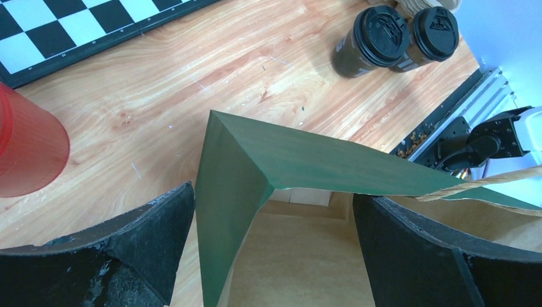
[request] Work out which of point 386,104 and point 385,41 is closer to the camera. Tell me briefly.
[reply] Should be point 385,41.
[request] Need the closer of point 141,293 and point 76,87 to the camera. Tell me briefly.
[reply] Should be point 141,293.
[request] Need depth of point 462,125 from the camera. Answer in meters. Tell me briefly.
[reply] Around 0.575 m.
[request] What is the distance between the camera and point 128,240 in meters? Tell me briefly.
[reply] I'd estimate 0.081 m.
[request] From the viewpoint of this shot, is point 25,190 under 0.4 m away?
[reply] Yes
